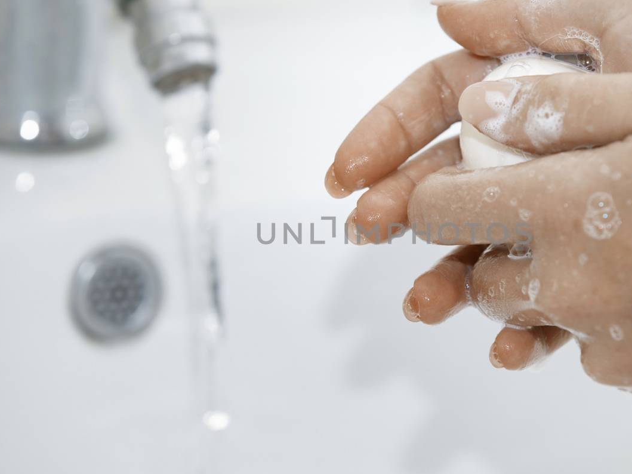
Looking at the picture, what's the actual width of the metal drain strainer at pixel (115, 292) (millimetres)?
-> 29 mm
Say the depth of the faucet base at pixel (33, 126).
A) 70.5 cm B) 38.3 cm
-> B
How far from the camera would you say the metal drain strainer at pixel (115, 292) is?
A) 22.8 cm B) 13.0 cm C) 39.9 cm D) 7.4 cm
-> C
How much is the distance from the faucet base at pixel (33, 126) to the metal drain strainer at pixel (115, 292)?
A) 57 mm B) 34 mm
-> A
